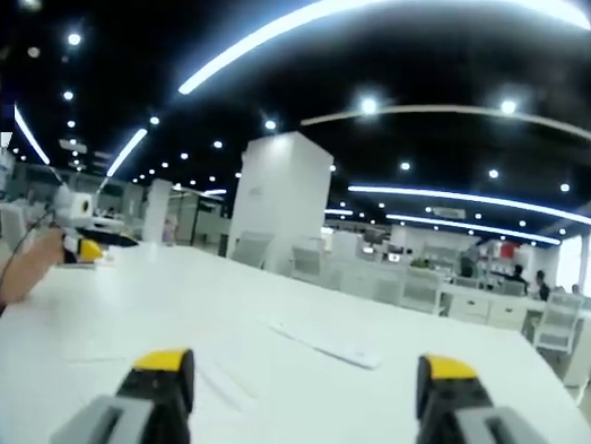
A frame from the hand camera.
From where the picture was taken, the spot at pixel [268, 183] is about 3.00 m away.
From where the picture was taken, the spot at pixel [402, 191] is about 4.40 m away.
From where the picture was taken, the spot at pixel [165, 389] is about 0.06 m away.
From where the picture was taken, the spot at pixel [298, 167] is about 3.01 m away.
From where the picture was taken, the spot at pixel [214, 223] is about 4.68 m away.
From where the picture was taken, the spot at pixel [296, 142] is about 3.00 m away.
